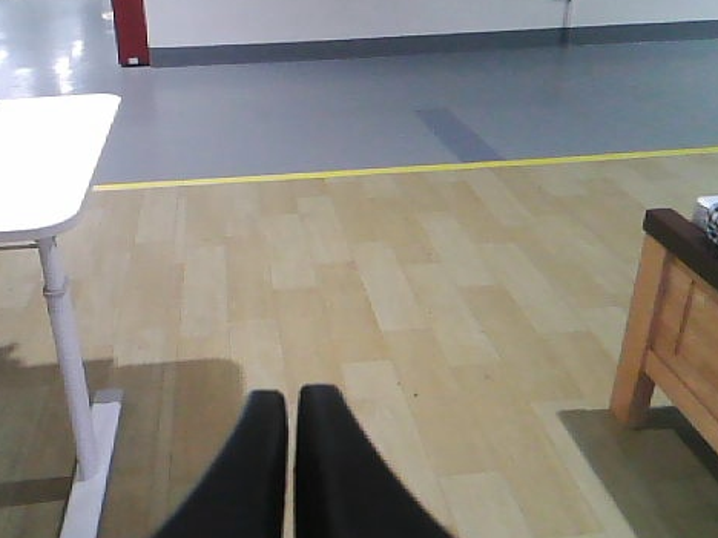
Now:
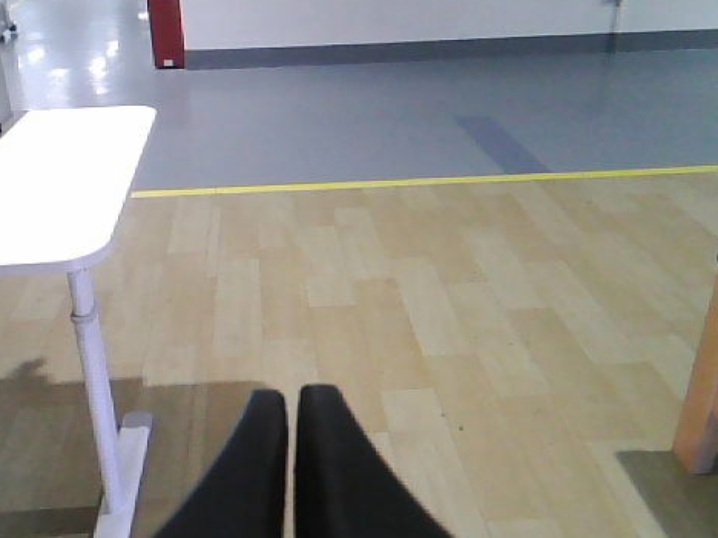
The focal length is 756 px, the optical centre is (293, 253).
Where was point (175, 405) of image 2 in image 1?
[145, 382]
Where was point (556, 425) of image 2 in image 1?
[503, 389]
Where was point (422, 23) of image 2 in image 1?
[382, 20]
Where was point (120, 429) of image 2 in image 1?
[92, 405]
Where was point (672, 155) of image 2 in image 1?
[619, 142]
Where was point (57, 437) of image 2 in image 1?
[31, 415]
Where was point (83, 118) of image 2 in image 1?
[51, 106]
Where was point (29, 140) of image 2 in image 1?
[0, 125]
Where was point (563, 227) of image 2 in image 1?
[515, 211]
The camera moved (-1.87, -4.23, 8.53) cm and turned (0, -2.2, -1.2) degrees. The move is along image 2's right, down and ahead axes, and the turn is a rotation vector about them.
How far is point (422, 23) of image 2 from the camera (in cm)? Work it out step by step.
In image 1: (382, 20)
Lens distortion: small
With the camera's turn undone = (382, 20) rotated by (0, 2.2, 1.2) degrees = (416, 21)
Parallax in x = 416 − 422 = -6 px, too small to triangulate
Depth by eye ≈ 426.4 cm
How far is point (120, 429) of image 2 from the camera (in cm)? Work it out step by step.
In image 1: (92, 405)
Lens distortion: small
With the camera's turn undone = (92, 405) rotated by (0, 2.2, 1.2) degrees = (120, 400)
Parallax in y = 400 − 429 = -29 px
Pixels from centre = 400 − 253 = 147 px
Depth = (focal length × move down − pixels from centre × move ahead) / parallax = (756 × (-4.23) − 147 × 8.53) / (-29) = (-3197.88 − 1253.91) / (-29) = -4451.79 / (-29) = 153.5 cm
